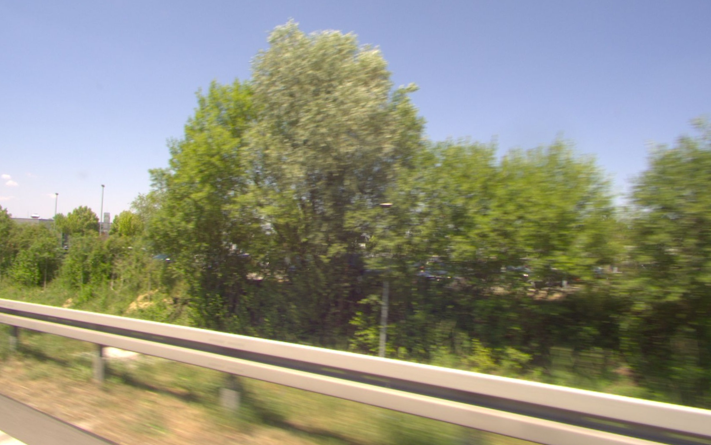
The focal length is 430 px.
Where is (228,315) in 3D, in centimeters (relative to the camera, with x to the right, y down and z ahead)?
(-552, 387, 1827)

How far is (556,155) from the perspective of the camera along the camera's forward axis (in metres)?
12.3

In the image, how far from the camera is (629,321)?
1185 cm

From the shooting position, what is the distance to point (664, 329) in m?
12.3

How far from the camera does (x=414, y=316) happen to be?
1426 cm

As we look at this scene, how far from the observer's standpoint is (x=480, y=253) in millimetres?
13667

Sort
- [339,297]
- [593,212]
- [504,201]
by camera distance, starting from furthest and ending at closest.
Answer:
1. [339,297]
2. [504,201]
3. [593,212]

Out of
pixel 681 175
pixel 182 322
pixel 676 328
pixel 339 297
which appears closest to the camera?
pixel 681 175

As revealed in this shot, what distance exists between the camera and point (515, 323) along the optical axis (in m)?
14.0

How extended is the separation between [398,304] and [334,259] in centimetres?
283

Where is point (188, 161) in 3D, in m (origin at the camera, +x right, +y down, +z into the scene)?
(-5.96, -2.07, 15.11)

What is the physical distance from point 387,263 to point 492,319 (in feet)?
12.1

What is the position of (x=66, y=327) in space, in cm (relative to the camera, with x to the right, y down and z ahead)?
(-324, 113, 466)

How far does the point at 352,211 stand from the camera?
14603mm

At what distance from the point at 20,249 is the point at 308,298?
24.8 m

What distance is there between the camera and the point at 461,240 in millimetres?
12073

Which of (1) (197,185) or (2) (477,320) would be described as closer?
(2) (477,320)

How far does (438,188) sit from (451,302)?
5430 mm

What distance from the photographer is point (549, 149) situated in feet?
42.0

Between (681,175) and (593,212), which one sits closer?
(681,175)

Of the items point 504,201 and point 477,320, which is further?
point 477,320

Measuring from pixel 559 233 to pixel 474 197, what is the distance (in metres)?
2.89

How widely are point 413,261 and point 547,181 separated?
4659 mm
